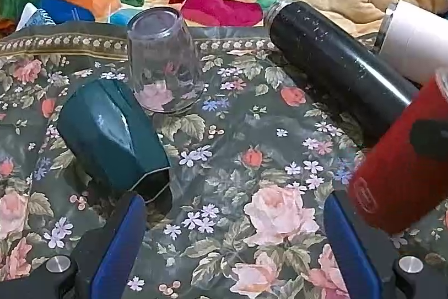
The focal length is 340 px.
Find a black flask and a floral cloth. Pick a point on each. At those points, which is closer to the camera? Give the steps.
Black flask: at (334, 71), depth ~ 30.7 cm
Floral cloth: at (236, 251), depth ~ 23.0 cm
Comparison: 23.0 < 30.7
Closer to the camera: floral cloth
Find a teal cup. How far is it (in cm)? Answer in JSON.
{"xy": [114, 140], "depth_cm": 22.7}
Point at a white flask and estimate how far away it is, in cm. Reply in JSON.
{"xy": [426, 42], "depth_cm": 31.3}
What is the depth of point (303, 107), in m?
0.330
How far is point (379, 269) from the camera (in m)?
0.073
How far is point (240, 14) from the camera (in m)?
0.619
